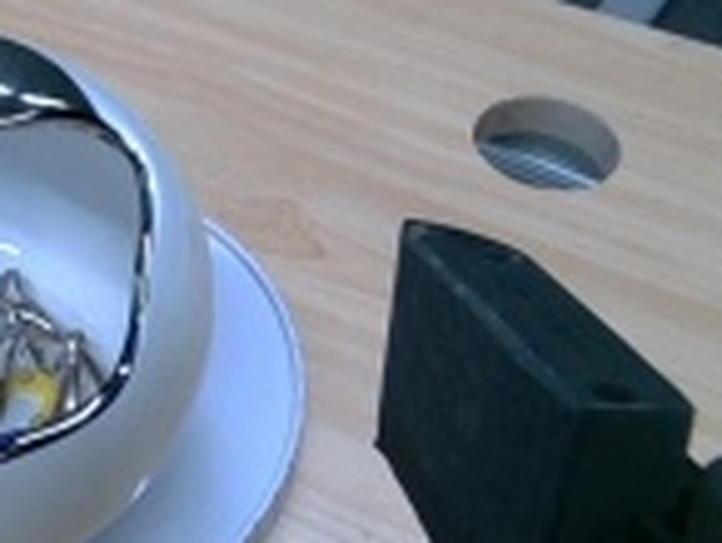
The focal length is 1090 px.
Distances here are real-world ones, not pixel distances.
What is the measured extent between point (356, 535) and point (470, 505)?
0.210 meters

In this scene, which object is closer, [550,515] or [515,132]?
[550,515]

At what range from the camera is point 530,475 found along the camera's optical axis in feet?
0.273

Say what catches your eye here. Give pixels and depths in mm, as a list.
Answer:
- bowl [117, 396]: 207 mm

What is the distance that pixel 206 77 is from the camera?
416mm

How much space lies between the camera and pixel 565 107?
428 mm

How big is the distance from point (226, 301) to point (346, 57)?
0.144 m

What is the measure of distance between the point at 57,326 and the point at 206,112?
139 millimetres

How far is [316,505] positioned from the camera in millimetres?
300

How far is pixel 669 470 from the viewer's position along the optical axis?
81 mm

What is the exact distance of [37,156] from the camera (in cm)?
28.1

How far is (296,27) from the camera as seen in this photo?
17.39 inches

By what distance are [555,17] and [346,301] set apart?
0.177 metres

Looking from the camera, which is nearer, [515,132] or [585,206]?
[585,206]

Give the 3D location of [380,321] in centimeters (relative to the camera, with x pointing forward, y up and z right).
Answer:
(34.6, -1.5, 0.5)

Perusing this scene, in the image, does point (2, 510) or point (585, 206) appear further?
point (585, 206)

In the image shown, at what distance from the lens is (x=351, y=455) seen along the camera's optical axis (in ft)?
1.024

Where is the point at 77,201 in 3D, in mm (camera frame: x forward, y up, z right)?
(289, 19, -77)
